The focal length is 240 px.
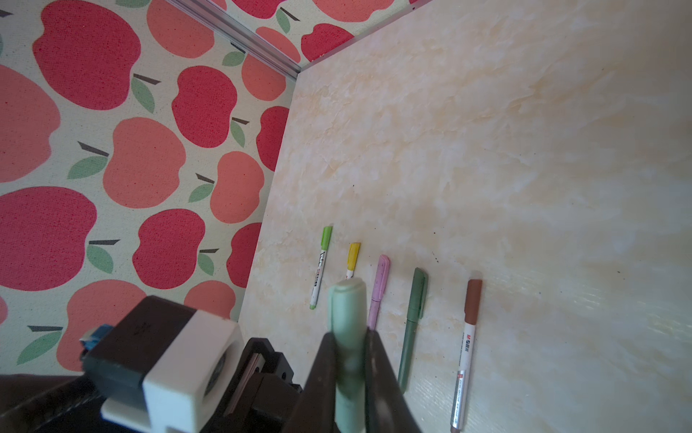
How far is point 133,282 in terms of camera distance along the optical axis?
548 millimetres

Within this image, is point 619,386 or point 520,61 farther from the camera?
point 520,61

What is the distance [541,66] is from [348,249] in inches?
12.73

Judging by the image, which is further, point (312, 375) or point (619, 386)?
point (619, 386)

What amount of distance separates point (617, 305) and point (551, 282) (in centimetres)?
4.0

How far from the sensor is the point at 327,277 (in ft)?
1.400

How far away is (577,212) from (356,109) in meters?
0.357

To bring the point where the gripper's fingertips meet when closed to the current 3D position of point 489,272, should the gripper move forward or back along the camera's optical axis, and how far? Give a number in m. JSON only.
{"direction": "forward", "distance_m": 0.153}

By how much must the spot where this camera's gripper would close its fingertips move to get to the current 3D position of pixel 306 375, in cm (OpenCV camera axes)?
(-7.4, 22.4, 32.3)

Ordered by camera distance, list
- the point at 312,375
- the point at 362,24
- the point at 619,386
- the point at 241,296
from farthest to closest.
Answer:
the point at 241,296 > the point at 362,24 > the point at 619,386 > the point at 312,375

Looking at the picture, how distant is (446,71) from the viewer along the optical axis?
332 millimetres

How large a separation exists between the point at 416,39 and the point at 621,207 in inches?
13.13

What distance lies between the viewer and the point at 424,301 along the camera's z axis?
0.944 feet

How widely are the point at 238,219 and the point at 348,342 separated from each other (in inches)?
26.75

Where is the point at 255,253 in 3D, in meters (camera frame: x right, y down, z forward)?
(-0.257, 0.121, 0.657)

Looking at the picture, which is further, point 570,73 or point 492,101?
point 492,101

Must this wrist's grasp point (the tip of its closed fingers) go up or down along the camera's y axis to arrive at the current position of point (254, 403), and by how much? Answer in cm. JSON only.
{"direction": "down", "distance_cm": 5.9}

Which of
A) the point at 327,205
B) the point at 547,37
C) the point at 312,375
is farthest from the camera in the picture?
the point at 327,205

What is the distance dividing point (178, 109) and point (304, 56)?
1.140 ft

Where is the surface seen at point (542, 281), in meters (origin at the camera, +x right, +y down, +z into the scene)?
(0.172, 0.063, 0.216)

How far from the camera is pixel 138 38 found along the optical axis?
515mm

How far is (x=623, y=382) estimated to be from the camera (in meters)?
0.173

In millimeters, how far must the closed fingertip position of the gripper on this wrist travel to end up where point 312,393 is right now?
32

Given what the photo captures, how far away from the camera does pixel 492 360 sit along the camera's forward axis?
23.2 centimetres

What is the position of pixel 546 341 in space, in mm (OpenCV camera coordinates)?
(168, 108, 206)

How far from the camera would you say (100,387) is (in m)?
0.095

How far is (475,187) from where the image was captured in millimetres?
273
